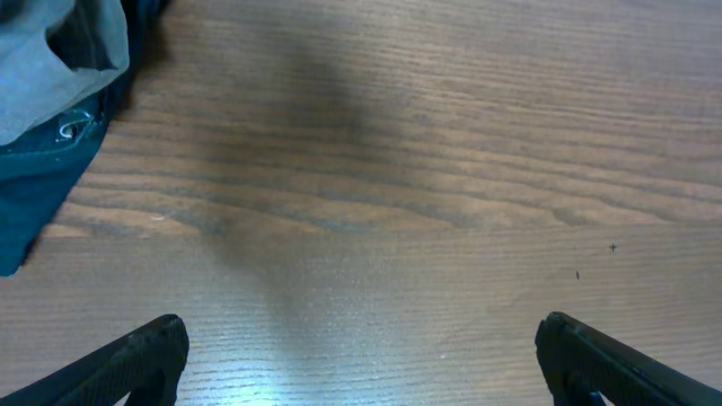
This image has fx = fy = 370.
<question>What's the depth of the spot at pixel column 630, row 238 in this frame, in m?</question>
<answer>about 0.277m</answer>
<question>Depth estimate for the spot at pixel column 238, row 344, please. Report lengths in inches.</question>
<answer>about 8.4in</answer>
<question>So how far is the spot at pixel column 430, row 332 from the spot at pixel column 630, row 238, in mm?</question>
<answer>about 175mm</answer>
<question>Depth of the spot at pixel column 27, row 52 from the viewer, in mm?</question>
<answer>about 139mm</answer>
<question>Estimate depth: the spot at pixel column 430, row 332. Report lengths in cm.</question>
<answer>about 23.5cm</answer>
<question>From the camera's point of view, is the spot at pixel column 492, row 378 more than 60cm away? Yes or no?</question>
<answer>no</answer>
